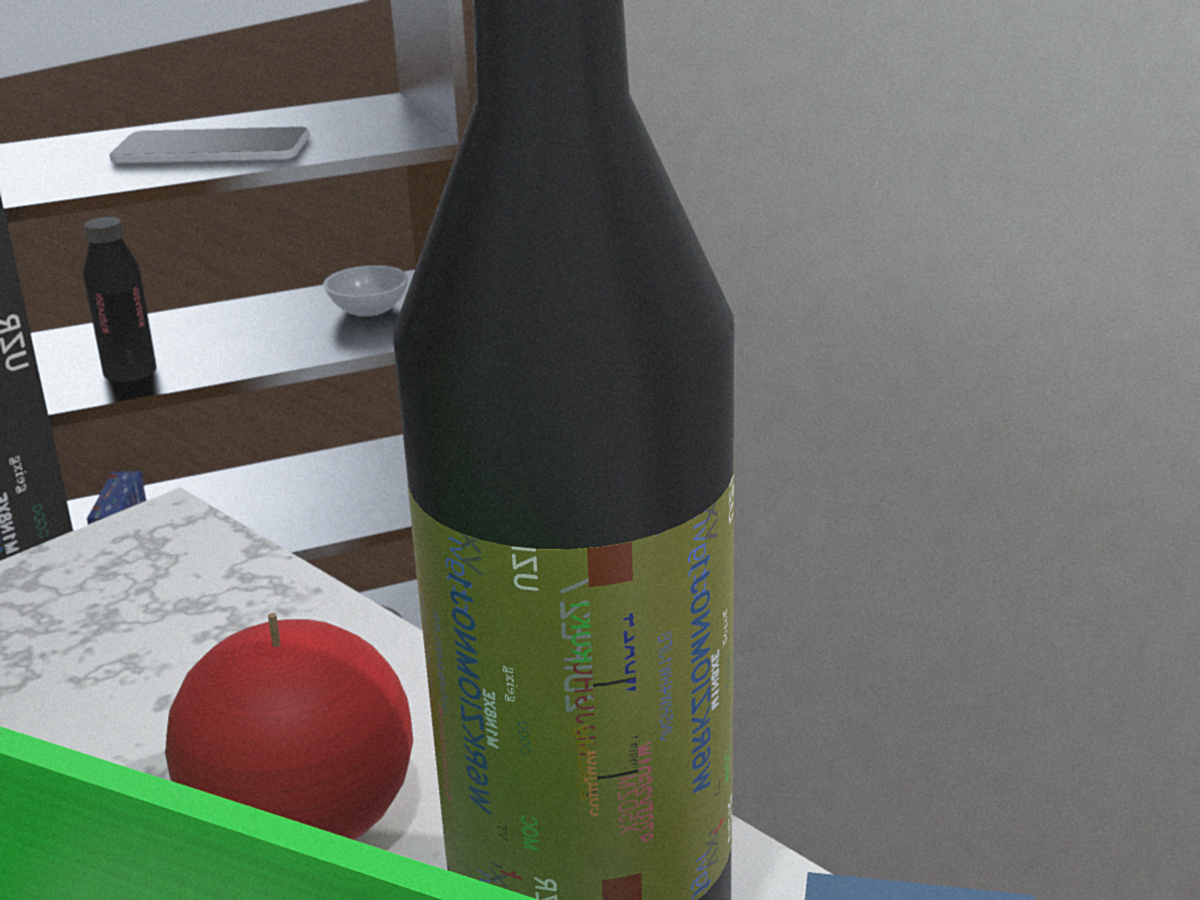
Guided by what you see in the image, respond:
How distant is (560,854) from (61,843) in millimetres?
113

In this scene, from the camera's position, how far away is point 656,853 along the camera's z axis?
0.377 meters

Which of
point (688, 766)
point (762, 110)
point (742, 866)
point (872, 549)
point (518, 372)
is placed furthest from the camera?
point (872, 549)

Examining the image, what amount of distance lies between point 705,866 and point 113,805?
0.491 ft

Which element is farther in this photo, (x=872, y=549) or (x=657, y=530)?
(x=872, y=549)

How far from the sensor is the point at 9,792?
0.328 meters

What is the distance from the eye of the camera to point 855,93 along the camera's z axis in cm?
64.5

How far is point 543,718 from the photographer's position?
1.164 ft

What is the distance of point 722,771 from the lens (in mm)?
388

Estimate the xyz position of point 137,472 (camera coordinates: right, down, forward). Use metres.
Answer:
(-0.433, 0.021, 1.475)

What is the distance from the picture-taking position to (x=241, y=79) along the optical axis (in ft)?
15.326

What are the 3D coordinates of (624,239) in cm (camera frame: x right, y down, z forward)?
(0.5, -4.3, 31.9)

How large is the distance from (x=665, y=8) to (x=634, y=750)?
434mm

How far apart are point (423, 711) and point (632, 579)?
0.703 ft

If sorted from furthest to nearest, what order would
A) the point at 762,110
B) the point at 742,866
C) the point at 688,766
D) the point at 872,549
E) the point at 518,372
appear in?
1. the point at 872,549
2. the point at 762,110
3. the point at 742,866
4. the point at 688,766
5. the point at 518,372

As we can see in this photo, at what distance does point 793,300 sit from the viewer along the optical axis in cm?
70.9

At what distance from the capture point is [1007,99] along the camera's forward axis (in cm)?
59.5

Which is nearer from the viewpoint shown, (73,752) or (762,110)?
(73,752)

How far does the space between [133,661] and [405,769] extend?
0.151m

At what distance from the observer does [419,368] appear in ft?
1.086

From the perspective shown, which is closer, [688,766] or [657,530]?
[657,530]

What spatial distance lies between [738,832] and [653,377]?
20.4 centimetres

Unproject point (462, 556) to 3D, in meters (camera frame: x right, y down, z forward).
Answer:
(-0.030, 0.023, 0.344)
